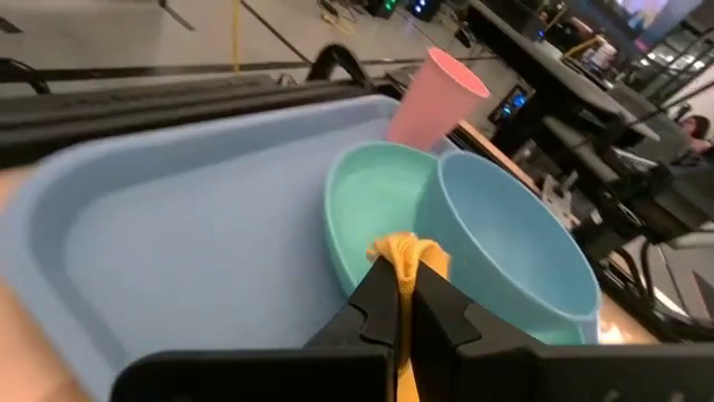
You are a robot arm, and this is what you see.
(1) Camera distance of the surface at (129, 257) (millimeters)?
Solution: 190 mm.
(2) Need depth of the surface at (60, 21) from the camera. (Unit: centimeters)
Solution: 157.1 cm.
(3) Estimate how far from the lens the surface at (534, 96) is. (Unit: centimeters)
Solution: 90.6 cm.
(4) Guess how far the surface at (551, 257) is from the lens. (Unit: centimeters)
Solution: 32.1 cm.
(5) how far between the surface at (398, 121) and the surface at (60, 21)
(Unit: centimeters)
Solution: 189.2 cm.
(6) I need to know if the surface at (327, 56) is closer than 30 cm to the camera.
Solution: No.
